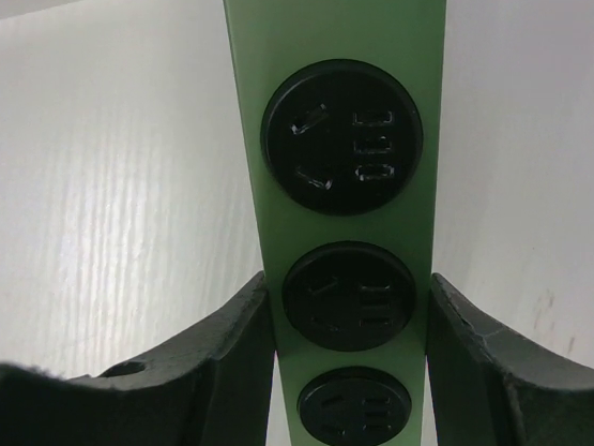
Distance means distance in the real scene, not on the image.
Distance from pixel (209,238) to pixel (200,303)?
30 mm
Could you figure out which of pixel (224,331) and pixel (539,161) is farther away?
pixel (539,161)
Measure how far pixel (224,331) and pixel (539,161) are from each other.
166 mm
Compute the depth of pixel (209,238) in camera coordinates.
206 mm
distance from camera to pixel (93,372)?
220 mm
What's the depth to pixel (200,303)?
212 mm
